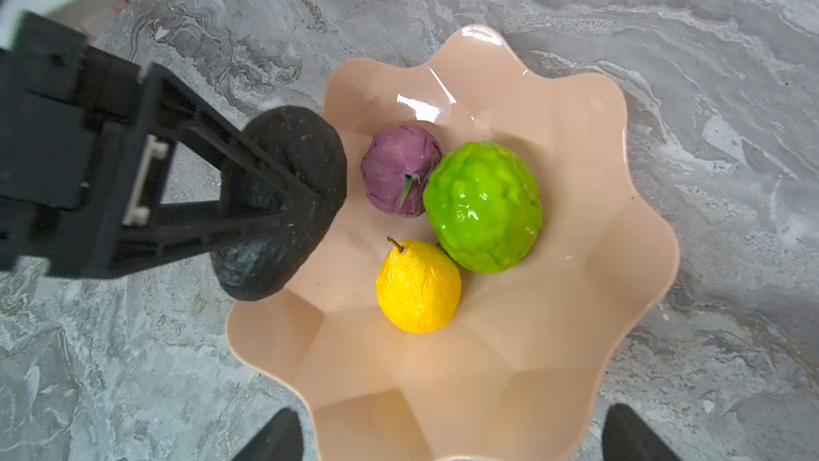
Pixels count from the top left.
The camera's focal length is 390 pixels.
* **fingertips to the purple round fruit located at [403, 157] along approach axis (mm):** 167
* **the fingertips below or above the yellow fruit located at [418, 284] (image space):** below
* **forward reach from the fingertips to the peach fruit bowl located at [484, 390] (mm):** 83
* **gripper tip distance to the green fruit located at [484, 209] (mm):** 120
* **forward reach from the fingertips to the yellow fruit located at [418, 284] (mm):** 112
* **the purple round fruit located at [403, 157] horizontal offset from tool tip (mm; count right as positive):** -25
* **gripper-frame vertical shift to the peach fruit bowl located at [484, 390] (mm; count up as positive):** -89
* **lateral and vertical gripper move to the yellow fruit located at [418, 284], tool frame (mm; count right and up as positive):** [-14, -45]
